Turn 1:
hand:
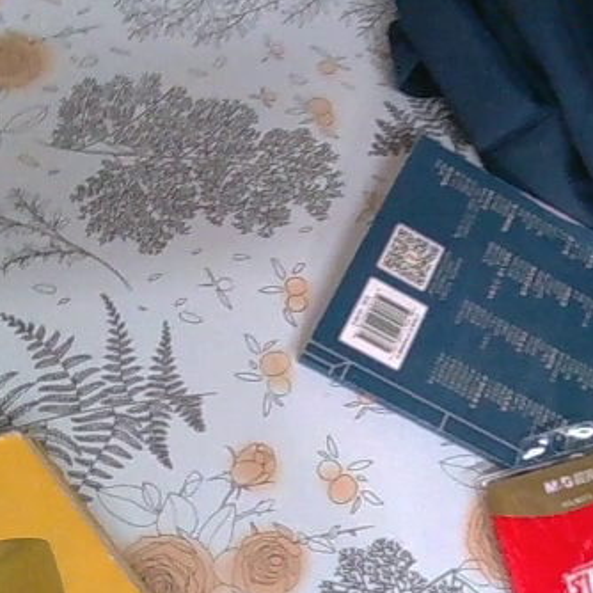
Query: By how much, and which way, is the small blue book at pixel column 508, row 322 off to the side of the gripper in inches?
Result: 2.1 inches to the right.
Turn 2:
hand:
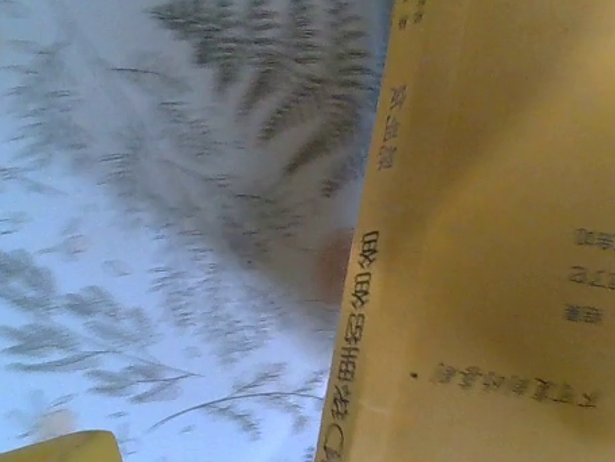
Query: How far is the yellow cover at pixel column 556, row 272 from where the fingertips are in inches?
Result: 2.0 inches.
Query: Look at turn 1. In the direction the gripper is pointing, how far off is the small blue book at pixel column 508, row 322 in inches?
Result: 8.8 inches.
